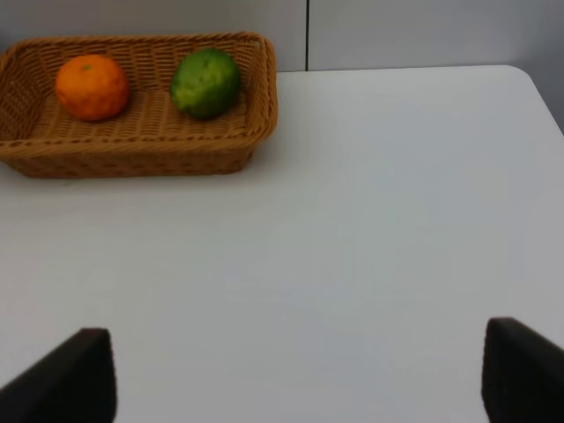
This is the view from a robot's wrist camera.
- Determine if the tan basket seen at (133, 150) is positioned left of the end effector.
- Yes
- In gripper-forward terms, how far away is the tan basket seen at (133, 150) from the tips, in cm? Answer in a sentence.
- I'd say 37.0 centimeters.
